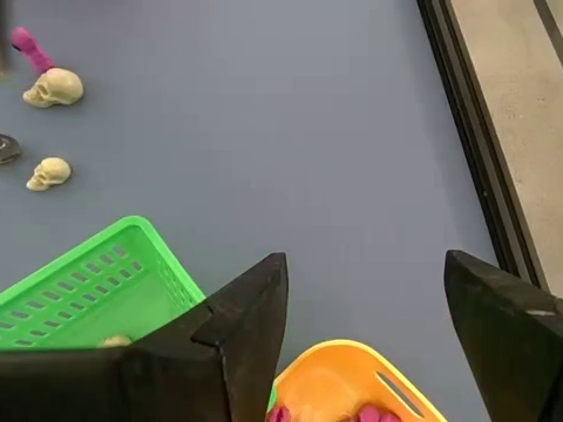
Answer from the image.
Would turning the camera left swing it toward or away from the cream skull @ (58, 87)?
[A] toward
[B] away from
Answer: A
If the gripper closed right now aiming at the cream skull, on which side of the gripper, from the camera's view, would the cream skull be left behind, left or right?
[A] left
[B] right
Answer: A
